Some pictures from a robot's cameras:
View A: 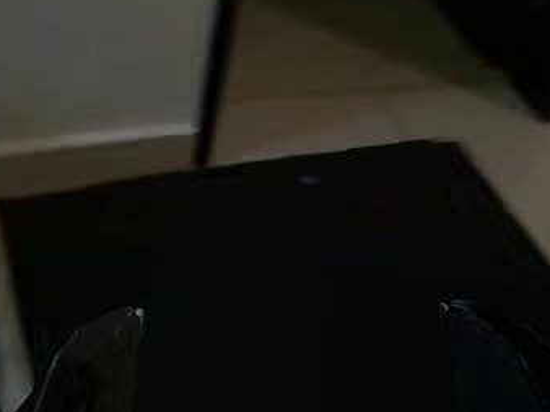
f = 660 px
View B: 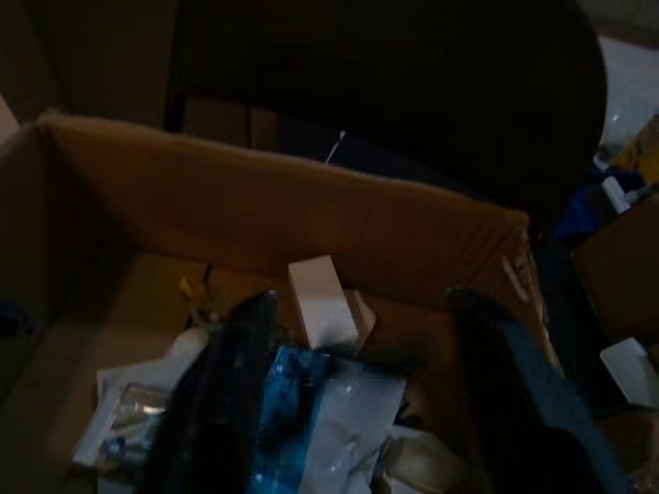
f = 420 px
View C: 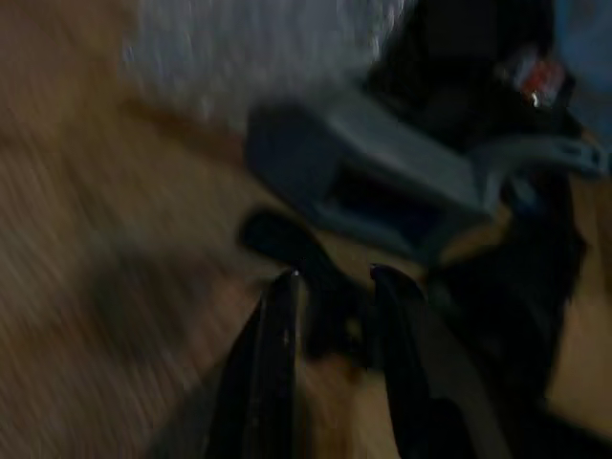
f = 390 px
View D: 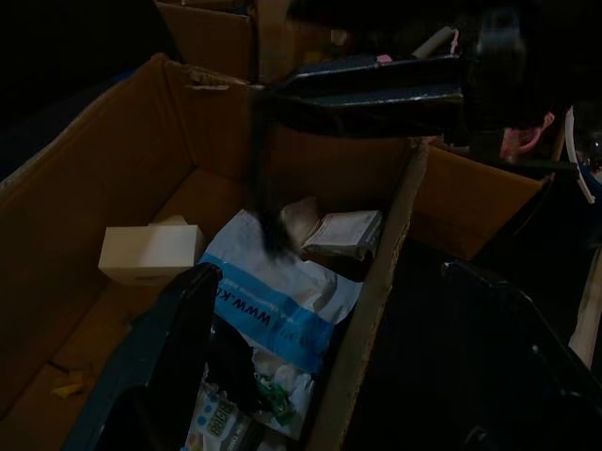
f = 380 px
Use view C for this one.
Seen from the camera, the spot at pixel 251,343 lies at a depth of 7.9 cm.
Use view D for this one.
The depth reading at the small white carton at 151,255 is 35.3 cm.
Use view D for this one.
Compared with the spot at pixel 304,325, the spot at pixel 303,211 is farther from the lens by 8.2 cm.
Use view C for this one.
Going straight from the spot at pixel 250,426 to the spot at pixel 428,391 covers 3.1 cm.
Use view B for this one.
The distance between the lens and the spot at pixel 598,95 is 32.4 cm.
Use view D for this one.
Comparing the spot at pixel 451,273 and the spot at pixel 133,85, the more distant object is the spot at pixel 133,85.
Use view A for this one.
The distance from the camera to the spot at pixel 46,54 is 85.1 cm.
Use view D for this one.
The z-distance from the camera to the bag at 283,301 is 34.7 cm.
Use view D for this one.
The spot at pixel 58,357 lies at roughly 35.0 cm from the camera.
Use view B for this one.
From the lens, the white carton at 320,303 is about 37.4 cm away.
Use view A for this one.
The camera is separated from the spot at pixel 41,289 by 86.7 cm.
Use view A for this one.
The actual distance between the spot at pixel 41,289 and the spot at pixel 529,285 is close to 75.5 cm.
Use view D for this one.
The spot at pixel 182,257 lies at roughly 35.3 cm from the camera.
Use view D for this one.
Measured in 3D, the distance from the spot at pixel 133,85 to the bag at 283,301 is 23.9 cm.
